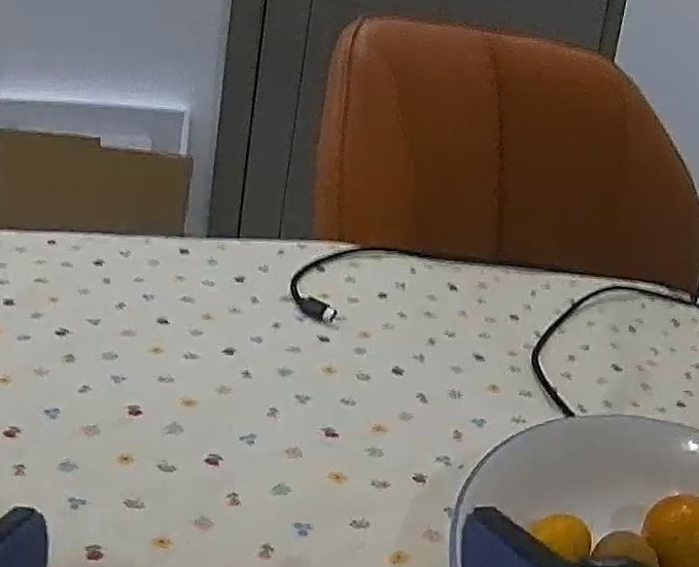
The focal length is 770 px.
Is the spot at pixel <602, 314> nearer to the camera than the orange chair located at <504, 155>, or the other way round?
the spot at pixel <602, 314>
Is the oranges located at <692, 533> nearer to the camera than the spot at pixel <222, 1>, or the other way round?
the oranges located at <692, 533>
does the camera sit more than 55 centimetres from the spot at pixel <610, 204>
yes
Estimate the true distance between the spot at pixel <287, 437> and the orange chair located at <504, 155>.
approximately 46.9 centimetres
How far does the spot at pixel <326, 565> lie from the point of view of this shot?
approximately 26.9 centimetres
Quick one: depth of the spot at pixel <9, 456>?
approximately 28.9 centimetres
